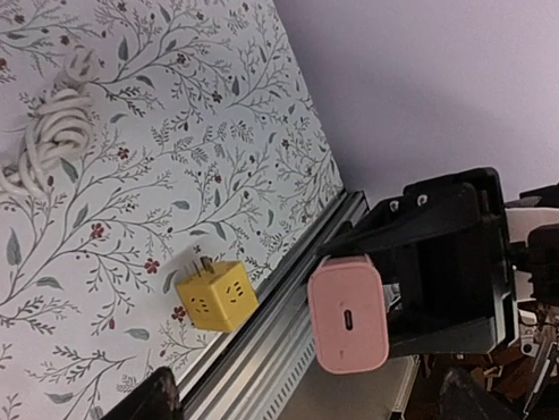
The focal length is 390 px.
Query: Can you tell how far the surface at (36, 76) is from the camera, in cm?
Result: around 30.9 cm
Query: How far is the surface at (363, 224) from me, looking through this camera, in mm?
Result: around 193 mm
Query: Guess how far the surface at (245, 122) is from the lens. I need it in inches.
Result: around 22.2 in
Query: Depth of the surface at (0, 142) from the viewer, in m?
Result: around 0.278 m
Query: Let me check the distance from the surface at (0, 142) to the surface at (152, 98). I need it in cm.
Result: around 19.1 cm
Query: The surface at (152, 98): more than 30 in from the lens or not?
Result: no
